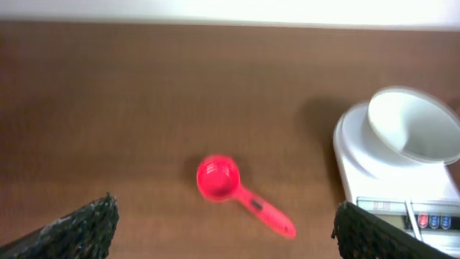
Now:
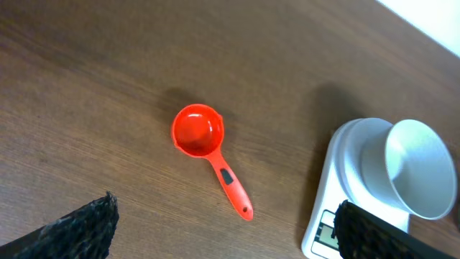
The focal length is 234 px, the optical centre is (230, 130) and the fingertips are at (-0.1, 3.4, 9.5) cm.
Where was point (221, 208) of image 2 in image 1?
[264, 235]
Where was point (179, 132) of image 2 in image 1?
[205, 187]
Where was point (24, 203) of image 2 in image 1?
out of view
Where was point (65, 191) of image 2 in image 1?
out of view
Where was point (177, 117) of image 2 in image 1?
[198, 176]
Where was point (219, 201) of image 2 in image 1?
[260, 230]
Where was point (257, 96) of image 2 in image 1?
[255, 134]
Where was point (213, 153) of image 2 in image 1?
[237, 191]
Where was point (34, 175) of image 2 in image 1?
out of view
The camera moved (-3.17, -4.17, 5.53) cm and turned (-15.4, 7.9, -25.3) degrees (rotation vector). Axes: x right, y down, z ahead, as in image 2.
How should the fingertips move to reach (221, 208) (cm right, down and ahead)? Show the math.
In image 1: (264, 235)
Lens distortion: small
With the camera's turn undone = (264, 235) rotated by (15.4, -7.9, 25.3) degrees = (200, 165)
Parallax in y = 165 - 208 = -43 px
Pixels from centre = 165 - 130 = 35 px
Depth = (focal length * move down - pixels from centre * move ahead) / parallax = (234 * (-4.17) - 35 * 5.53) / (-43) = (-975.78 - 193.55) / (-43) = -1169.33 / (-43) = 27.2 cm
Right of the camera = (x - centre x) * depth / focal length = (221 - 230) * 27.2 / 234 = -1.0 cm
Down from the camera = (y - centre y) * depth / focal length = (208 - 130) * 27.2 / 234 = 9.1 cm
From the fingertips = (right, down, depth) - fingertips = (-1.0, 9.1, 27.2) - (-0.1, 3.4, 9.5) = (-0.9, 5.7, 17.7) cm
Would closing now pinch that exact spot? no
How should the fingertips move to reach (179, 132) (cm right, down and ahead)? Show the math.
In image 1: (205, 187)
Lens distortion: small
With the camera's turn undone = (205, 187) rotated by (15.4, -7.9, 25.3) degrees = (165, 102)
Parallax in y = 102 - 132 = -30 px
Pixels from centre = 102 - 130 = -28 px
Depth = (focal length * move down - pixels from centre * move ahead) / parallax = (234 * (-4.17) - (-28) * 5.53) / (-30) = (-975.78 - (-154.84)) / (-30) = -820.94 / (-30) = 27.4 cm
Right of the camera = (x - centre x) * depth / focal length = (179 - 230) * 27.4 / 234 = -6.0 cm
Down from the camera = (y - centre y) * depth / focal length = (132 - 130) * 27.4 / 234 = 0.2 cm
From the fingertips = (right, down, depth) - fingertips = (-6.0, 0.2, 27.4) - (-0.1, 3.4, 9.5) = (-5.9, -3.2, 17.9) cm
Would closing now pinch that exact spot? no
